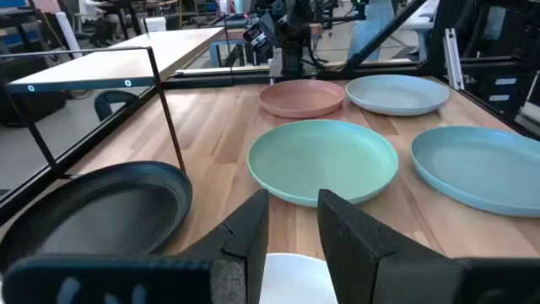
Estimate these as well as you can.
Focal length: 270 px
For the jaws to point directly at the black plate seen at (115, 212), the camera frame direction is down.
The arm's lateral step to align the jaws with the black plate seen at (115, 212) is 21 cm left.
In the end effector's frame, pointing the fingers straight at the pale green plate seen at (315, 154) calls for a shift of 6 cm right and 9 cm down.
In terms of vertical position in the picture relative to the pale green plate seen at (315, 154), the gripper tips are further down.
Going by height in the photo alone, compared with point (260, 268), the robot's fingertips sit higher.
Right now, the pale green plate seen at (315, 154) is 32 cm from the gripper tips.
